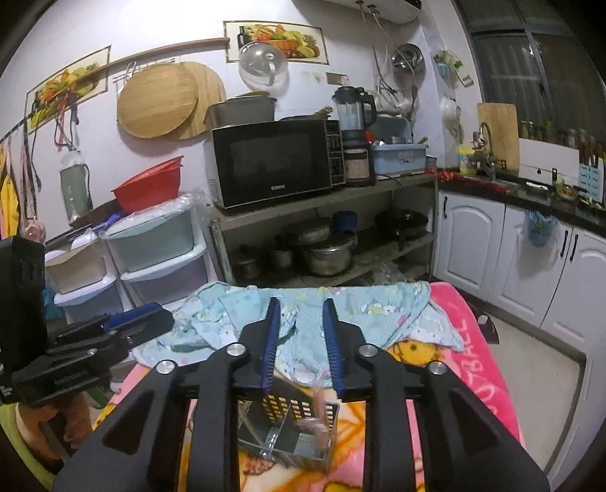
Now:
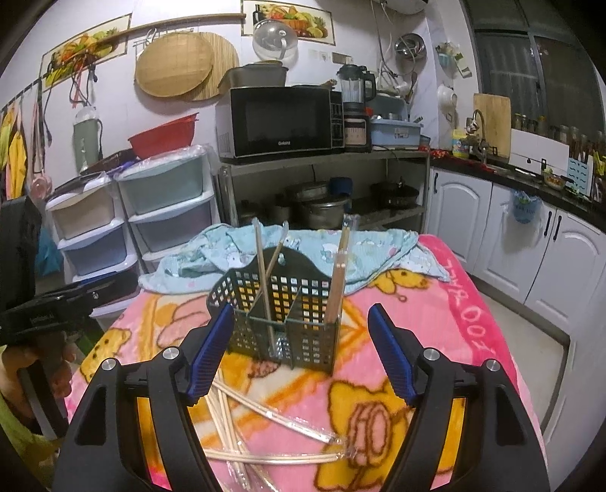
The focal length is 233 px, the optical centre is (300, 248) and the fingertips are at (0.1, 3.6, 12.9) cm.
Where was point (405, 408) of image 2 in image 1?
out of view
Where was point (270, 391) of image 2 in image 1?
[265, 489]
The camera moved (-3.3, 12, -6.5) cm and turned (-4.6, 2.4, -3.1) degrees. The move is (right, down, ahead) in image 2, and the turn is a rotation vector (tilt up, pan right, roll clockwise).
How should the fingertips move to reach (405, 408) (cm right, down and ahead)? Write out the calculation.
Same point in image 1: out of view, so can't triangulate
Depth ~ 22.9 cm
Right of the camera ~ 13.7 cm
Down from the camera ~ 21.0 cm
From the fingertips = (right, down, depth) - fingertips = (13.7, 21.0, 22.9) - (0.1, 3.6, 12.9) = (13.6, 17.4, 10.0) cm
If I closed now, would that point be between the fingertips? no
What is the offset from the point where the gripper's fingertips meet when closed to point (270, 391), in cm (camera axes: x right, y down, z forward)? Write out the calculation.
Same point in image 1: (265, 489)
Lens distortion: too large to triangulate
Depth ~ 27.7 cm
Right of the camera ~ -4.1 cm
Down from the camera ~ 19.8 cm
From the fingertips = (right, down, depth) - fingertips = (-4.1, 19.8, 27.7) - (0.1, 3.6, 12.9) = (-4.2, 16.2, 14.8) cm
If I closed now, would that point be between the fingertips? no
